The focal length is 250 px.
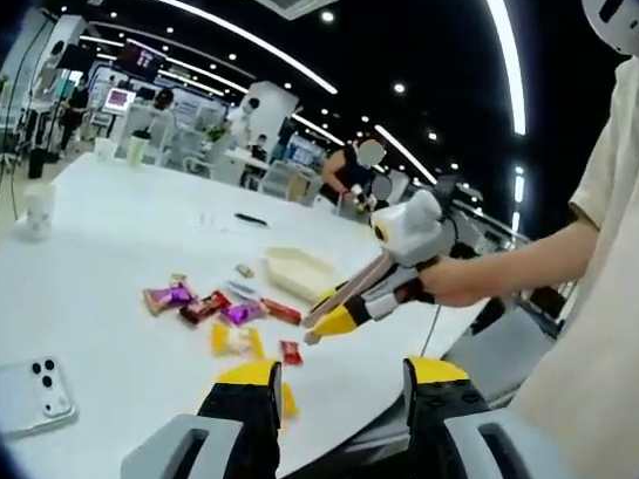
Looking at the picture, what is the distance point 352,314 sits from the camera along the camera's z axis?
25.4 cm

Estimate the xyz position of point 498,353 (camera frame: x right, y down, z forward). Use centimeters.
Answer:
(34.5, 22.2, 35.2)

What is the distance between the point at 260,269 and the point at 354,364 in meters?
0.287

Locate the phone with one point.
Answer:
[29, 391]

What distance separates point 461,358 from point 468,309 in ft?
2.136

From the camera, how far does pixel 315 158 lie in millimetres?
5047

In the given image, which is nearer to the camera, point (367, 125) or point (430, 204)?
point (430, 204)

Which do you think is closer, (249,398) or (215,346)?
(249,398)

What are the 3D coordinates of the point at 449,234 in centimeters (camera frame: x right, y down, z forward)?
(15.1, -0.6, 26.1)

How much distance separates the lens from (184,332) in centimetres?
27.6

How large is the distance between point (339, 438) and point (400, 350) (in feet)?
0.917

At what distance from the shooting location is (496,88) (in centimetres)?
198.0

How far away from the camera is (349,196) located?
70.53 inches

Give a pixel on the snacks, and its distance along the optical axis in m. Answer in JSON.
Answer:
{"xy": [230, 310], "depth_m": 0.342}

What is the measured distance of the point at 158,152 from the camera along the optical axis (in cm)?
163.9

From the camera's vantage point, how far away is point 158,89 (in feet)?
13.315

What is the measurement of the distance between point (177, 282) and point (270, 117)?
206.76 inches

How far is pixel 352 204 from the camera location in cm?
182.7

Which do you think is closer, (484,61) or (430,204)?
(430,204)
